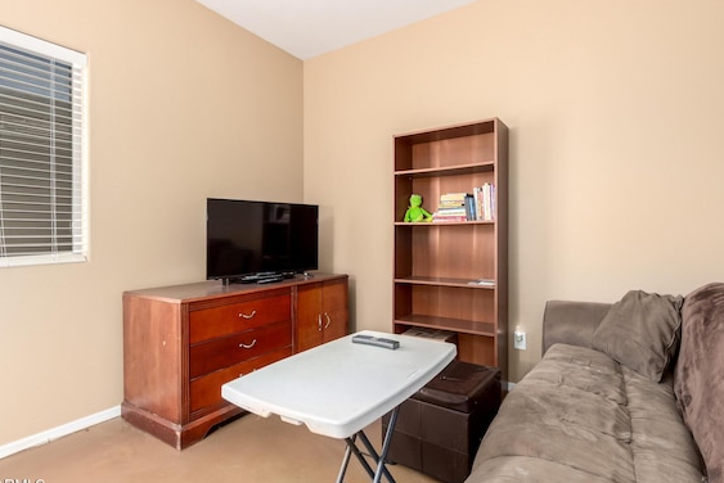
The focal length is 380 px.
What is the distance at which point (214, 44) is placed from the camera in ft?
9.73

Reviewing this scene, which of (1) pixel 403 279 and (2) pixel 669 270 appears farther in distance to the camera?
(1) pixel 403 279

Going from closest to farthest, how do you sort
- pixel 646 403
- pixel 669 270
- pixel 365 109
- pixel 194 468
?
pixel 646 403 → pixel 194 468 → pixel 669 270 → pixel 365 109

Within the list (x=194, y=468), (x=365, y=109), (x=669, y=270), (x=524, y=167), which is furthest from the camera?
(x=365, y=109)

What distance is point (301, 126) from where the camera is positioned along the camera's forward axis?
380 cm

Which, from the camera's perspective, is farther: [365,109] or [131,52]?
[365,109]

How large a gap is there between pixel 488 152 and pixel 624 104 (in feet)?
2.81

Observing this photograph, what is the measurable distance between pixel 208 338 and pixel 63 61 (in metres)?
1.80

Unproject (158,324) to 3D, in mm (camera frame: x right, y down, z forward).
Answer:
(-1149, 468, 2180)

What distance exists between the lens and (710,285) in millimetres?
1751

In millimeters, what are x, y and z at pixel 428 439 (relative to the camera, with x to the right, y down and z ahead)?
(304, 900, 1743)

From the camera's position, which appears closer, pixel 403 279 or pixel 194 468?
pixel 194 468

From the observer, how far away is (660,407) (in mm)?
1515

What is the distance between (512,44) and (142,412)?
3437 millimetres

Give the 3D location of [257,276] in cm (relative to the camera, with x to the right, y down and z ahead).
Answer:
(-79, 27, 292)

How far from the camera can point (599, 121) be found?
2.44 metres

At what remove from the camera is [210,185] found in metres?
2.95

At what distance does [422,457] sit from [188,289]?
170cm

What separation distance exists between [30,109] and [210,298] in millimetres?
1416

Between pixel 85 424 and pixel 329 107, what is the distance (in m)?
3.04

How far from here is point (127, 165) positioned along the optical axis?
2463 mm

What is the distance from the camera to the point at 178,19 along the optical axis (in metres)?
2.73

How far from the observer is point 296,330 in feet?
9.30
